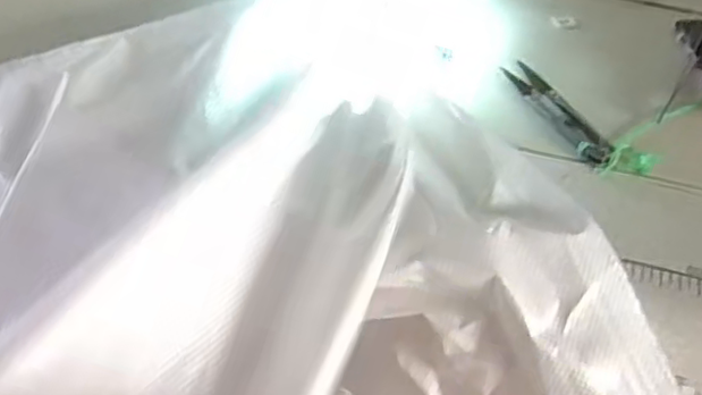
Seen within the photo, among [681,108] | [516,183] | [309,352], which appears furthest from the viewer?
[681,108]

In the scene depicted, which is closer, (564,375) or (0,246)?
(564,375)

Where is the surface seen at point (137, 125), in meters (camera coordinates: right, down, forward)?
(-0.117, -0.040, 0.404)

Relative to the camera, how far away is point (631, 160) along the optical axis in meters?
0.430

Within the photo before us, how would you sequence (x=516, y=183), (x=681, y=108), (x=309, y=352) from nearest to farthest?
(x=309, y=352)
(x=516, y=183)
(x=681, y=108)

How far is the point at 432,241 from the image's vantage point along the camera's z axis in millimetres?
367

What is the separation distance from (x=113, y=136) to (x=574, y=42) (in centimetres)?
31.4

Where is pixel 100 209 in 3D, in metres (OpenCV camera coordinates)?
(-0.137, 0.006, 0.402)

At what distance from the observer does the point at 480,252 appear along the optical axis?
0.363 metres

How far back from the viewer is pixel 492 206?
0.394 m

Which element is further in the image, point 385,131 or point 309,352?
point 385,131

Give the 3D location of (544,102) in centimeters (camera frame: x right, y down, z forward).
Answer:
(12.5, -6.1, 46.7)

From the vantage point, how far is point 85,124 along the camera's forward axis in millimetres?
403

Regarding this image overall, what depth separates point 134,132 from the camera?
40.4cm

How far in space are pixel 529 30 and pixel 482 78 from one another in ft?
0.198

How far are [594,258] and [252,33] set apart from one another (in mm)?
251

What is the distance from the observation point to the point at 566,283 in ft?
1.209

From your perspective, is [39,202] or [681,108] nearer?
[39,202]

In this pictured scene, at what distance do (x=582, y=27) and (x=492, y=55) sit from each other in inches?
2.98

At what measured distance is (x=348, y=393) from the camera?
0.606 meters

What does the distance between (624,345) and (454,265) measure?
0.313ft

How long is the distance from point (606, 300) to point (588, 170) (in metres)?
0.096

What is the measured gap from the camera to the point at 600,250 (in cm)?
37.3
